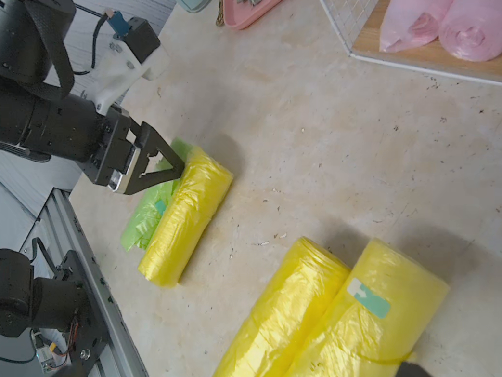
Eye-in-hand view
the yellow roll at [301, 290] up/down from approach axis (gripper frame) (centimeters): down: 7.6
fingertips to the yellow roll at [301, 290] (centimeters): 14.1
